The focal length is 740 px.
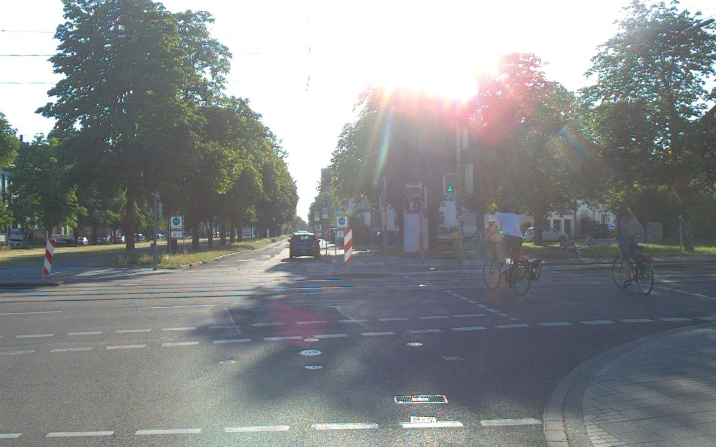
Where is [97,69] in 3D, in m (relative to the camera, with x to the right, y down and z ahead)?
(-12.27, -6.89, 34.29)

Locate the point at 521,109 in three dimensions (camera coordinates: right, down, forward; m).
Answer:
(6.92, -4.59, 31.33)

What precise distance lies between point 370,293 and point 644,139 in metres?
20.7

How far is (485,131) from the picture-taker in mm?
34426

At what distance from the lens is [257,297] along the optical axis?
51.5 feet

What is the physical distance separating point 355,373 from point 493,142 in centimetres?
2431

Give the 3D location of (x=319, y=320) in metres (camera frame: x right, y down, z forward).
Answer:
(-0.63, 1.51, 11.93)

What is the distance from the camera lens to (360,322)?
11.6 m

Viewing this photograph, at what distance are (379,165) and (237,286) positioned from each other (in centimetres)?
2576

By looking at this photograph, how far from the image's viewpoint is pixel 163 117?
37.5 metres

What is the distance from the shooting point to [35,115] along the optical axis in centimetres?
3493

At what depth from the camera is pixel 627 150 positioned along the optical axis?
33179 mm

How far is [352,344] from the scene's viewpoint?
383 inches

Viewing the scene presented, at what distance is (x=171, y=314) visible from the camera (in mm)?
13086

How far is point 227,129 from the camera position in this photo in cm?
4732

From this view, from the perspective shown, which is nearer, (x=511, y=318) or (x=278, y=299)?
(x=511, y=318)

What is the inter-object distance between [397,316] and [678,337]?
4.44 meters

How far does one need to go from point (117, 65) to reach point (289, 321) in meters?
30.7

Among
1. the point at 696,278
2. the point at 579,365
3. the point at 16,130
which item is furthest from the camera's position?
the point at 16,130

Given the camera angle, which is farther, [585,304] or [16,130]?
[16,130]

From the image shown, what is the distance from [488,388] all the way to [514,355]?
74.8 inches

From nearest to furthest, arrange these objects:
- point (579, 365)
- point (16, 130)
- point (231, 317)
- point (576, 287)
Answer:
1. point (579, 365)
2. point (231, 317)
3. point (576, 287)
4. point (16, 130)

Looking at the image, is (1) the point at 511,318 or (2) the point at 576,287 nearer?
(1) the point at 511,318
